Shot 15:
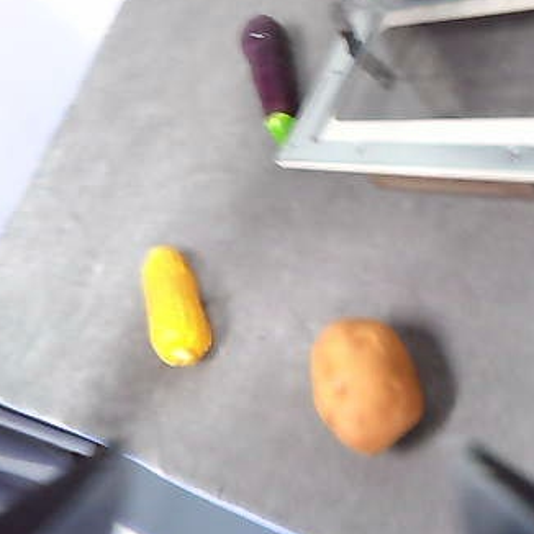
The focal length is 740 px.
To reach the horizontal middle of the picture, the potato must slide left.
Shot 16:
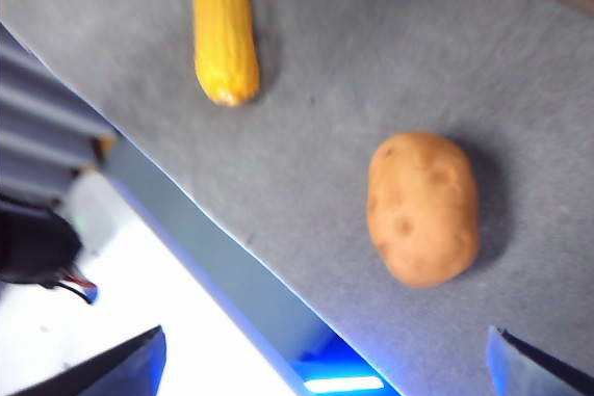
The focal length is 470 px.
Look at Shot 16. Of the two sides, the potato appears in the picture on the right.
